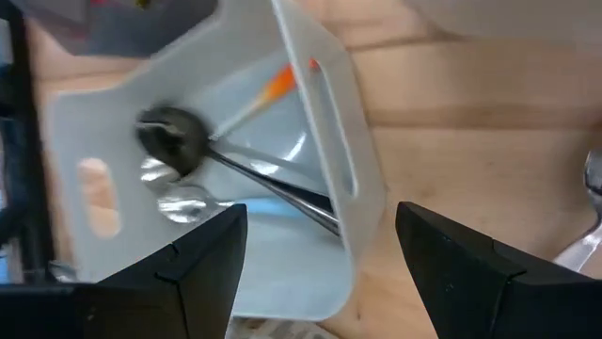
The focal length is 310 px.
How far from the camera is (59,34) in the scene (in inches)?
6.72

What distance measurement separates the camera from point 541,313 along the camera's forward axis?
0.051m

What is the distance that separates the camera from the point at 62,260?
0.403 m

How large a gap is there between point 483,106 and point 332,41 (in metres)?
0.080

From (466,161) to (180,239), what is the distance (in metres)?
0.138

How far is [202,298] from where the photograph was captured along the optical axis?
0.069m

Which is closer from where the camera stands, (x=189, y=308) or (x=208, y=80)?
(x=189, y=308)

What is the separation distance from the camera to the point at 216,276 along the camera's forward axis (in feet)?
0.251

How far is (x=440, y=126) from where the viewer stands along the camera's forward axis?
6.13 inches

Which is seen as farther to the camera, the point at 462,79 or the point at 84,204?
the point at 84,204

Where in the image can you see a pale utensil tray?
[348,188]

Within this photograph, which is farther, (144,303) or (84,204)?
(84,204)

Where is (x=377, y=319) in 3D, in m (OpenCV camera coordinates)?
(0.049, 0.094, 0.187)

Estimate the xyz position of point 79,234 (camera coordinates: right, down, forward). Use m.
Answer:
(-0.145, 0.045, 0.200)

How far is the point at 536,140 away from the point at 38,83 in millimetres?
506

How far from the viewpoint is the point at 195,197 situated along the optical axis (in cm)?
23.6

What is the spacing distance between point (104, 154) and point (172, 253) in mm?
190

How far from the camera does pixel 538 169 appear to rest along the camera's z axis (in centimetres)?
13.8
